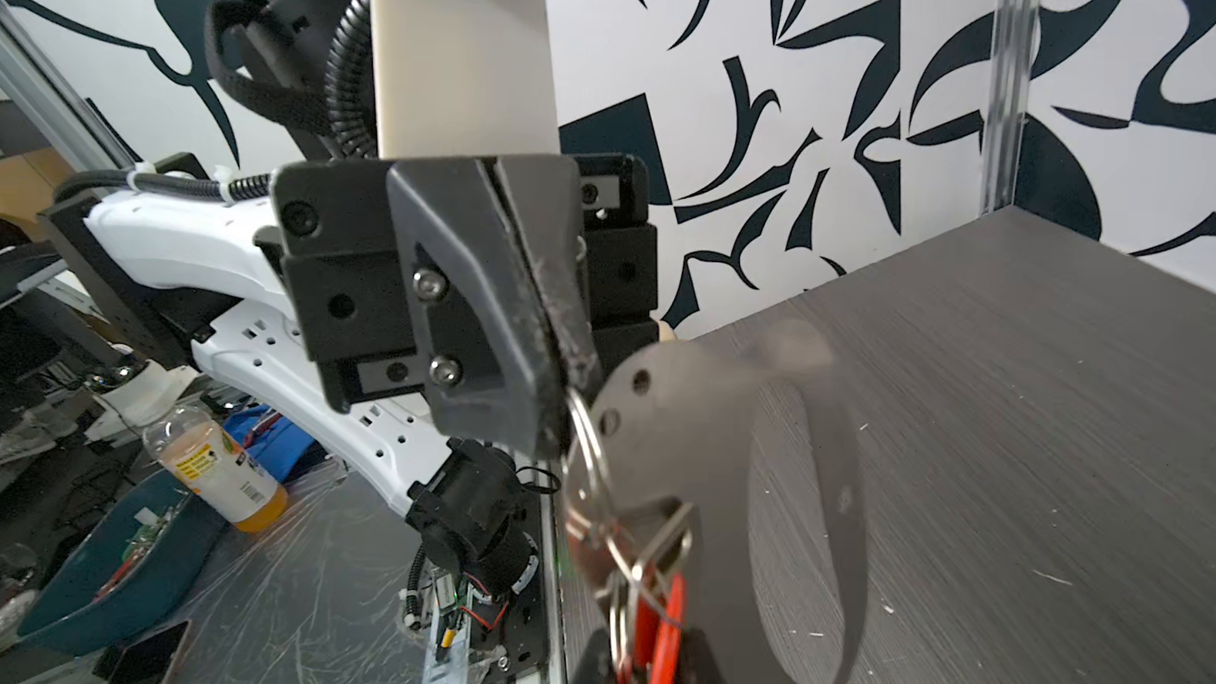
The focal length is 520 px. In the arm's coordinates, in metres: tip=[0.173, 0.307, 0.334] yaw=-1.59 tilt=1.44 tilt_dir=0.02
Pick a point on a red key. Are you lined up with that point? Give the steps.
Red key: pixel (659, 658)
Spot straight below the gripper: (643, 652)
Offset right in the picture ≈ 0.006 m
Offset up in the picture ≈ -0.006 m
Picture right, in the arm's axes = (cos(yaw), sin(yaw)) = (cos(-1.59), sin(-1.59)) = (-0.019, -1.000)
Picture up, in the arm's axes = (-sin(yaw), cos(yaw)) = (1.000, -0.019)
Move = offset right × picture right + offset up × picture up = 0.006 × (-0.019, -1.000) + (-0.006) × (1.000, -0.019) = (-0.006, -0.006) m
Goal = tip + move = (0.173, 0.307) + (-0.006, -0.006) = (0.167, 0.301) m
Length of the move = √((-0.006)² + (-0.006)²) = 0.008 m
Lined up (within 0.02 m)? 0.008 < 0.02, so yes
